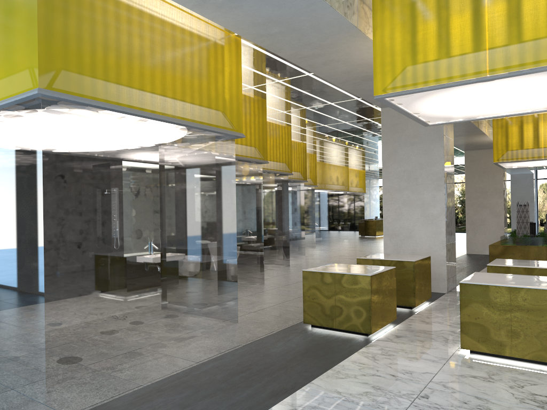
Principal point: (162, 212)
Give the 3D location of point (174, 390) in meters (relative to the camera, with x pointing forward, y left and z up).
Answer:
(5.90, -0.15, -2.31)

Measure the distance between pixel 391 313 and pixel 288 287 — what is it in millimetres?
4940

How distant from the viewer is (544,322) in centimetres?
651

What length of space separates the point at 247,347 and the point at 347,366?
1.63 m

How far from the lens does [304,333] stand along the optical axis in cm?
860

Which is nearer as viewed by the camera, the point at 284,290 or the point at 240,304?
the point at 240,304

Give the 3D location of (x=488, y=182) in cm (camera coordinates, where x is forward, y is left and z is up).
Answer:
(2318, -1657, 151)

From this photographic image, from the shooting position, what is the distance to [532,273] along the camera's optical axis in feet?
29.2

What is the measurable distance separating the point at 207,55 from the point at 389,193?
8007 mm

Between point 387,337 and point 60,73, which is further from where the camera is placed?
point 387,337

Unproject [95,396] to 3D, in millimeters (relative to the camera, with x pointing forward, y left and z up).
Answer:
(5732, 849, -2321)

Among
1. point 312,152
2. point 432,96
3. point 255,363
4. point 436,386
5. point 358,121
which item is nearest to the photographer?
point 436,386

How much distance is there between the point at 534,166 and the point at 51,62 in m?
22.4

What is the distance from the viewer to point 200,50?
8453 mm

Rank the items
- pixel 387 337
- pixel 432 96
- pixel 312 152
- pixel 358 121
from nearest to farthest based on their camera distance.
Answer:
pixel 432 96, pixel 387 337, pixel 358 121, pixel 312 152

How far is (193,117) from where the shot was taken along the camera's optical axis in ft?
27.1

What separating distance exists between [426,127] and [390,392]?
9.65m

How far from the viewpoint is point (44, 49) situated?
5961 millimetres

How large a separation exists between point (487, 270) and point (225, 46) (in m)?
7.07

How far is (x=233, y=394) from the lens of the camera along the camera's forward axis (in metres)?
5.74

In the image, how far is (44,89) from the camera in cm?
594

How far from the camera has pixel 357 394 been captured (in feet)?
18.6

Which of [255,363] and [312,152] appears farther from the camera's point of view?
[312,152]
